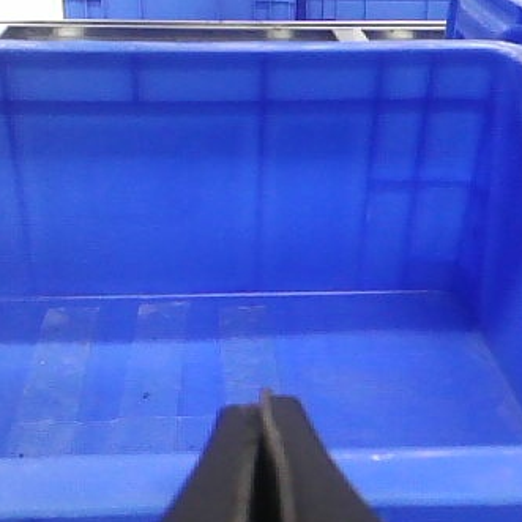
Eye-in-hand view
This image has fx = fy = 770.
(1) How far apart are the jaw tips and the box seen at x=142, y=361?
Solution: 327mm
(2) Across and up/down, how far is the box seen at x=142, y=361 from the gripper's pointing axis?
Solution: left: 63mm and down: 143mm
